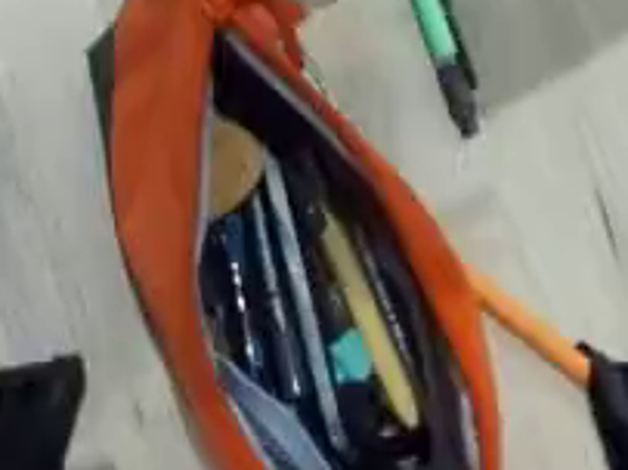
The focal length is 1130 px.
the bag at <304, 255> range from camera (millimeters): 419
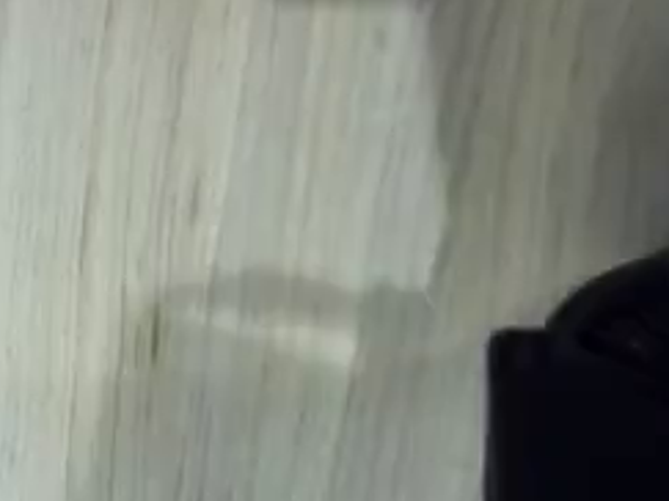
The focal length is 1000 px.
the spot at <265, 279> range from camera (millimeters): 208
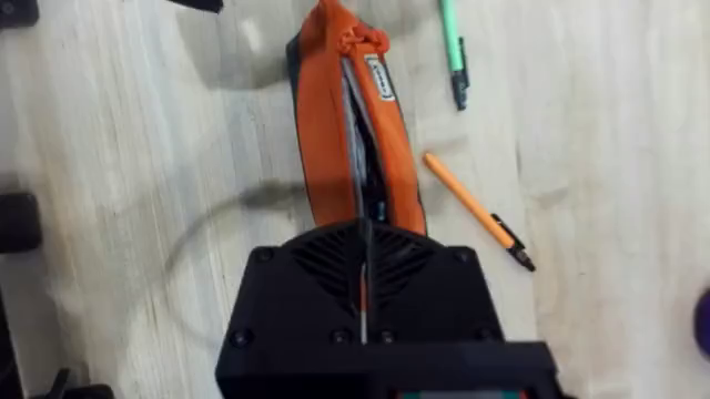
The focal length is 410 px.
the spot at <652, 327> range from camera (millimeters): 397
